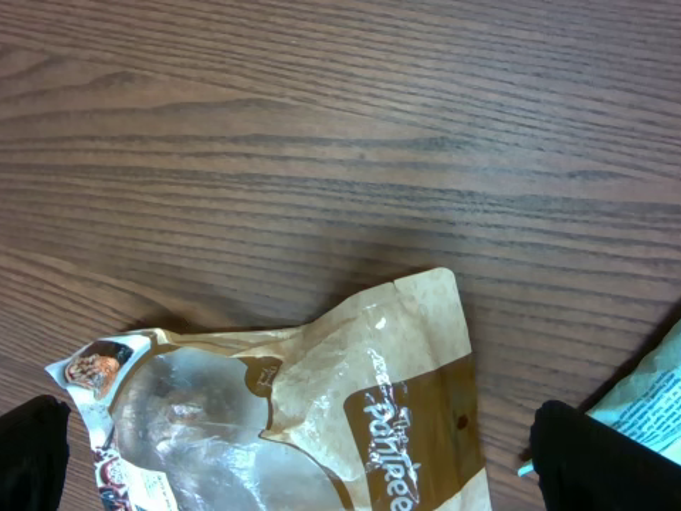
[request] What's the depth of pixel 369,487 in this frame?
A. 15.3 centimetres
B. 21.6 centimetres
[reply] B. 21.6 centimetres
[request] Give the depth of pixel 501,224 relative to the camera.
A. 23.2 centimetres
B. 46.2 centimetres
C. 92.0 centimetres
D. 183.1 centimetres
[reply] A. 23.2 centimetres
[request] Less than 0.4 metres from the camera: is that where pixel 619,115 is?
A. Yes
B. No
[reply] A. Yes
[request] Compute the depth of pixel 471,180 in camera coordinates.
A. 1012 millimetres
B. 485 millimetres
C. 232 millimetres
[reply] C. 232 millimetres
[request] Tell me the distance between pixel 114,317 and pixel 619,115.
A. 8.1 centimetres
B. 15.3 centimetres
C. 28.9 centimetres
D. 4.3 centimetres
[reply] C. 28.9 centimetres
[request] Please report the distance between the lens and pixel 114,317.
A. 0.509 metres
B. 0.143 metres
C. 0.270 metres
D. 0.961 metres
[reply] C. 0.270 metres
